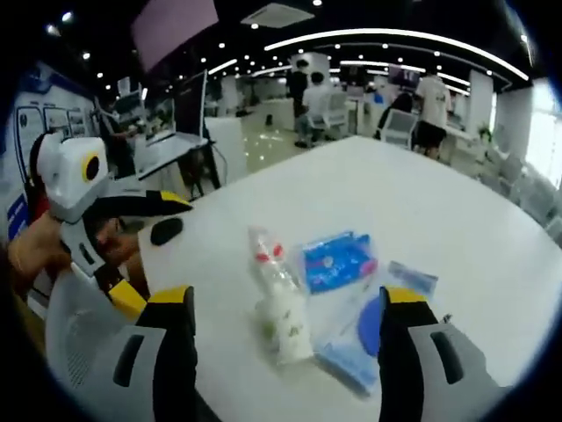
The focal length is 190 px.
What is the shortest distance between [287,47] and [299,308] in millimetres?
5727

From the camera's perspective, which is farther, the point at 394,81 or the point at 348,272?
the point at 394,81

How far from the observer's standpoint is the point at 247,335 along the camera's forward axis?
217 mm

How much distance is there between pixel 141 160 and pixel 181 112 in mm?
262

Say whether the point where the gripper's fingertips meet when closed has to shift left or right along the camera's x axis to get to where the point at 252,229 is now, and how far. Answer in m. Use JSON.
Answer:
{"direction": "left", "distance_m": 0.075}

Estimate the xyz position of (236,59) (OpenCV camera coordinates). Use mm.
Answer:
(-1336, -4110, 3851)

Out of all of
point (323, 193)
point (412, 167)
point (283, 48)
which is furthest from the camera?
point (283, 48)

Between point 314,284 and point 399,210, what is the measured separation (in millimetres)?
314

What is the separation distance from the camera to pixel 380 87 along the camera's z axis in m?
3.839

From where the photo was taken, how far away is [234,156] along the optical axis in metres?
1.976

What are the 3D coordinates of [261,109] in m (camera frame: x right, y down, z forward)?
(-0.669, -2.783, 4.766)

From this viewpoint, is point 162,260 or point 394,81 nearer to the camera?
point 162,260

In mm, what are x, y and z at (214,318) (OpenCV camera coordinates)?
(-108, 172, 237)

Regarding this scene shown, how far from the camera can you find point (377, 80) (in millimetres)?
3785

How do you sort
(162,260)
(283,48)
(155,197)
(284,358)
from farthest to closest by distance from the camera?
(283,48) → (162,260) → (155,197) → (284,358)

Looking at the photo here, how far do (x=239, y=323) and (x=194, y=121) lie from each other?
59.6 centimetres

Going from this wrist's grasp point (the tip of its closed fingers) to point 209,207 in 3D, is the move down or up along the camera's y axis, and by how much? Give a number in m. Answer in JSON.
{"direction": "up", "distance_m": 0.057}

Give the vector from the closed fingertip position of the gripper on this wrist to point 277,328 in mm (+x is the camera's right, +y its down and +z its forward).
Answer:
(-20, 81, 51)

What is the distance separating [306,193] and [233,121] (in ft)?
5.474

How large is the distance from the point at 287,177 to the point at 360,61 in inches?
213.42

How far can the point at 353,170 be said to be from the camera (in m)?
0.619

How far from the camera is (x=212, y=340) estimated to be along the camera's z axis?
0.675 ft

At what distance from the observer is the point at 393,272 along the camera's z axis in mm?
271

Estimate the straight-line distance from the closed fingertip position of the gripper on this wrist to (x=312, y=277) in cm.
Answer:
16.1

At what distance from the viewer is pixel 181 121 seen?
631 mm

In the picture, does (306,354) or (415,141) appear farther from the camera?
(415,141)

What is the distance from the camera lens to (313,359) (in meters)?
0.183
